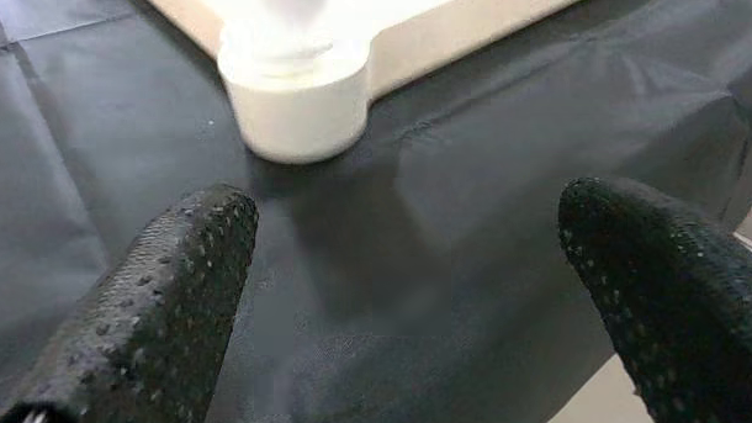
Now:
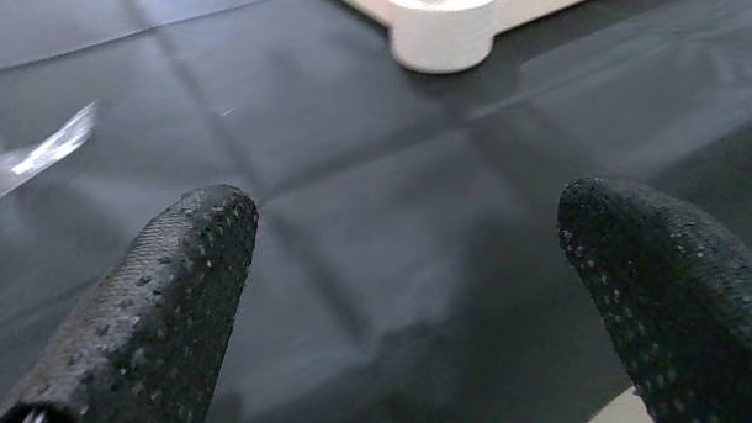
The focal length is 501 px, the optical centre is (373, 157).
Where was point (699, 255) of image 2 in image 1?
on the gripper
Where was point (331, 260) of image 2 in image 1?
hidden
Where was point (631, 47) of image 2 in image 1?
[545, 55]
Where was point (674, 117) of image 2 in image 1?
[590, 137]
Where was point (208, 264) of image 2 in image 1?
on the gripper
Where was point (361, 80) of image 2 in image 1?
hidden
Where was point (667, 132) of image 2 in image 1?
[583, 155]
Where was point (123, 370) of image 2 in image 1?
on the gripper
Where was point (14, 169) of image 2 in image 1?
out of view
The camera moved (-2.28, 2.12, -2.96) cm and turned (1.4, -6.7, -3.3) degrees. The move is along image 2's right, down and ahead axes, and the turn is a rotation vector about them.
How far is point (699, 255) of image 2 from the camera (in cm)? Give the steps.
Same point in image 1: it moves with the camera, so can't triangulate
Depth by eye ≈ 6.8 cm
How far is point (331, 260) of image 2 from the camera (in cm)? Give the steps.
Same point in image 1: hidden, so can't triangulate
Depth by eye ≈ 17.7 cm
